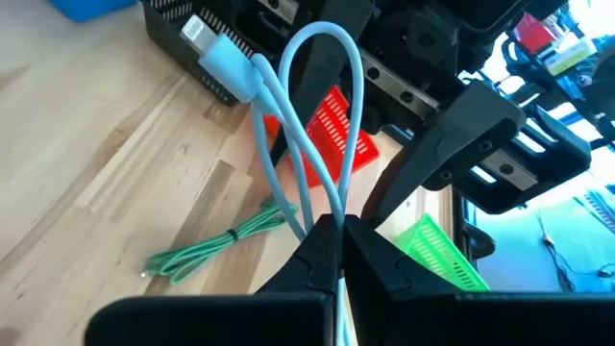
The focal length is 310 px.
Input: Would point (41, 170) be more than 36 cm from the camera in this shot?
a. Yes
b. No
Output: b. No
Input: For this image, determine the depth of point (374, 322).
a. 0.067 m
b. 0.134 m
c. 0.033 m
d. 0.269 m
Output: a. 0.067 m
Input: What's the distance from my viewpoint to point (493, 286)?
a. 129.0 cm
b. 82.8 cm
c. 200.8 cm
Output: c. 200.8 cm
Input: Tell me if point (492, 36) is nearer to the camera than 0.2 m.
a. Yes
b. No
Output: a. Yes
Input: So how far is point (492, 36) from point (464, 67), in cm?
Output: 1.7 cm
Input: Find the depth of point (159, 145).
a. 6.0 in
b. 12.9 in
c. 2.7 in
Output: b. 12.9 in
